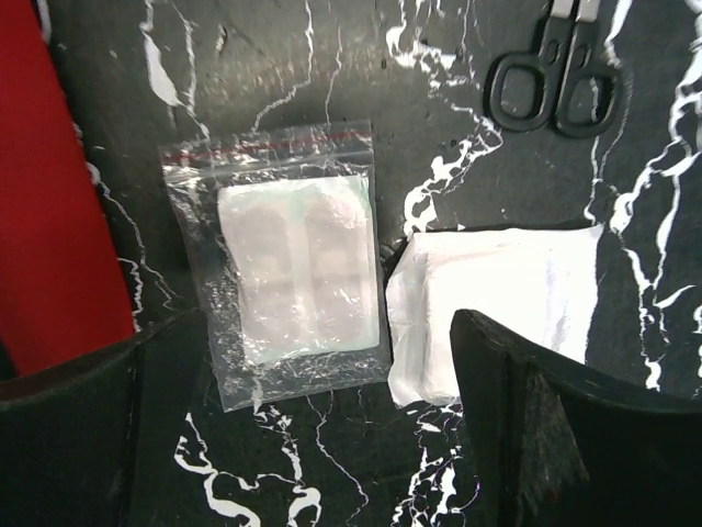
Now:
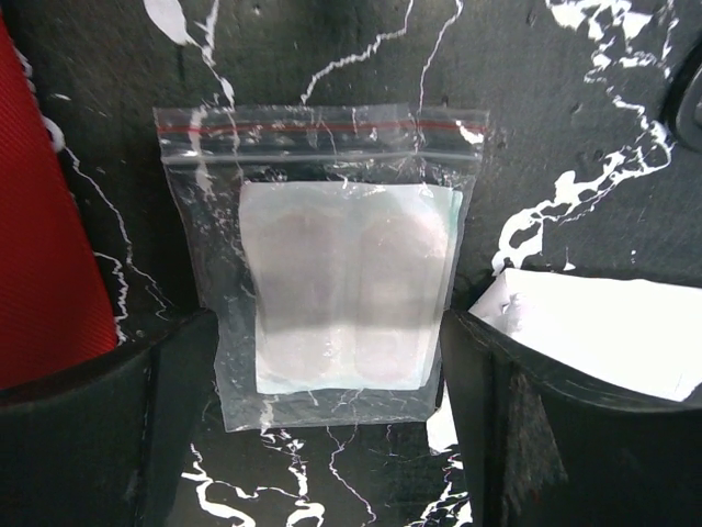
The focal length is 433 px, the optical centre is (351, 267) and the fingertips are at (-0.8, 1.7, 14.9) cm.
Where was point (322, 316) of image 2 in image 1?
[287, 287]
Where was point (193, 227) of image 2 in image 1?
[187, 227]
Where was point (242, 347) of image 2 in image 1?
[230, 325]
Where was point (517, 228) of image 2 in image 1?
[414, 202]
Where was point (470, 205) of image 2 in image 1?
[375, 187]
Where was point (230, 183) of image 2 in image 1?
[211, 193]
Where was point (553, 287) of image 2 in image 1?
[452, 243]
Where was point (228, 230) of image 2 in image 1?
[212, 228]
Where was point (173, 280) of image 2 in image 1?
[175, 274]
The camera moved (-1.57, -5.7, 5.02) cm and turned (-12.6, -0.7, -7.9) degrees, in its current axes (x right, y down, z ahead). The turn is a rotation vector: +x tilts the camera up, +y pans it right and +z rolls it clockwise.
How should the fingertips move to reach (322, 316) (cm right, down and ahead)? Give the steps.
In image 1: (287, 287)
Lens distortion: small
Without the rotation = (287, 287) rotated by (12.6, 0.7, 7.9) degrees = (296, 183)
Shift in y = 183 - 316 = -133 px
Pixels from centre = 183 - 267 = -84 px
Depth = (focal length · move down - pixels from centre · move ahead) / shift = (433 · (-5.7) - (-84) · 5.02) / (-133) = (-2468.1 - (-421.68)) / (-133) = -2046.42 / (-133) = 15.4 cm
Right of the camera = (x - centre x) · depth / focal length = (322 - 351) · 15.4 / 433 = -1.0 cm
Down from the camera = (y - centre y) · depth / focal length = (316 - 267) · 15.4 / 433 = 1.7 cm
Offset = (right, down, depth) - fingertips = (-1.0, 1.7, 15.4) - (-0.8, 1.7, 14.9) = (-0.2, 0.0, 0.5) cm
If I closed now, would that point be between the fingertips? yes
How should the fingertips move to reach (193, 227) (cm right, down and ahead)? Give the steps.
In image 1: (187, 227)
Lens distortion: small
Without the rotation = (187, 227) rotated by (12.6, 0.7, 7.9) degrees = (199, 105)
Shift in y = 105 - 227 = -122 px
Pixels from centre = 105 - 267 = -162 px
Depth = (focal length · move down - pixels from centre · move ahead) / shift = (433 · (-5.7) - (-162) · 5.02) / (-122) = (-2468.1 - (-813.24)) / (-122) = -1654.86 / (-122) = 13.6 cm
Right of the camera = (x - centre x) · depth / focal length = (193 - 351) · 13.6 / 433 = -5.0 cm
Down from the camera = (y - centre y) · depth / focal length = (227 - 267) · 13.6 / 433 = -1.3 cm
Offset = (right, down, depth) - fingertips = (-5.0, -1.3, 13.6) - (-0.8, 1.7, 14.9) = (-4.2, -3.0, -1.3) cm
If I closed now, would that point be between the fingertips? no
